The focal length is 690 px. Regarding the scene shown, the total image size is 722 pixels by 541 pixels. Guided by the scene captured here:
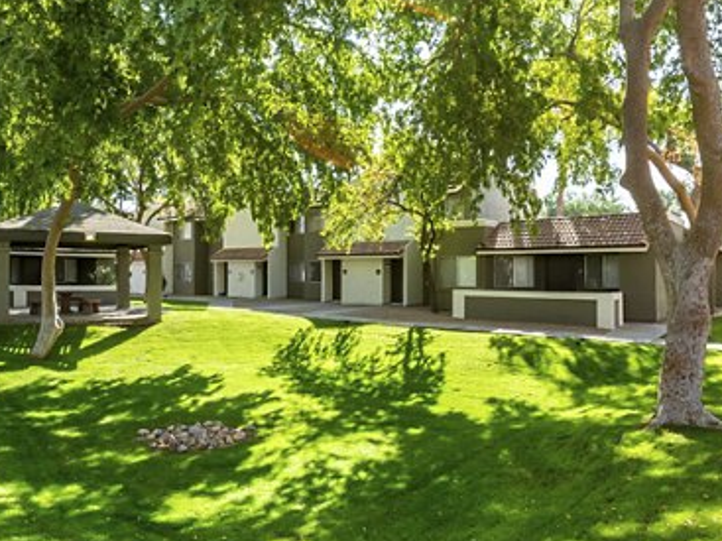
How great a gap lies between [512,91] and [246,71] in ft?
15.3

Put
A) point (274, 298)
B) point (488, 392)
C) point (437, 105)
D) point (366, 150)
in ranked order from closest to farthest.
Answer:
point (437, 105) < point (488, 392) < point (366, 150) < point (274, 298)

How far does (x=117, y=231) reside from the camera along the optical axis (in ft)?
71.0

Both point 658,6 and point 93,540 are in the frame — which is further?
point 658,6

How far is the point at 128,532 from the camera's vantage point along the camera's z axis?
24.0 ft

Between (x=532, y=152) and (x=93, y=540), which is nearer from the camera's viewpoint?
(x=93, y=540)

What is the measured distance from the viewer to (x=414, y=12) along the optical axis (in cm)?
1234

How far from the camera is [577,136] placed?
52.7 feet

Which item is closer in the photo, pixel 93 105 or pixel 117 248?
pixel 93 105

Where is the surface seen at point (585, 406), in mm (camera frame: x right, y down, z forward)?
(3989, 2430, 13029)

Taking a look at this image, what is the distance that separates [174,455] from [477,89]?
7969 millimetres

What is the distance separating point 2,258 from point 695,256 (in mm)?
19422

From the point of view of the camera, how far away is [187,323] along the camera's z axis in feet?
75.8

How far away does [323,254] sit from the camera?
37163 millimetres

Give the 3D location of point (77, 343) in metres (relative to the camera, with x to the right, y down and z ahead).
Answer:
(-8.32, 2.15, 19.43)

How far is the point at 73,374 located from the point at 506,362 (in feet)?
34.6

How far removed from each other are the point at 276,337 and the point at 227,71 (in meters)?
11.3

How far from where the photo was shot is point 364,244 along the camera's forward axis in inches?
1412

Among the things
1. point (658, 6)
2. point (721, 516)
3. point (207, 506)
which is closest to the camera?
point (721, 516)

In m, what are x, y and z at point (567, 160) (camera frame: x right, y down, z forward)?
(4.97, -2.70, 17.31)

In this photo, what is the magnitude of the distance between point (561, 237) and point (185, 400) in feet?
61.8

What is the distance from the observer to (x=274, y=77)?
15876 millimetres

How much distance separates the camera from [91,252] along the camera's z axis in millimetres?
32474
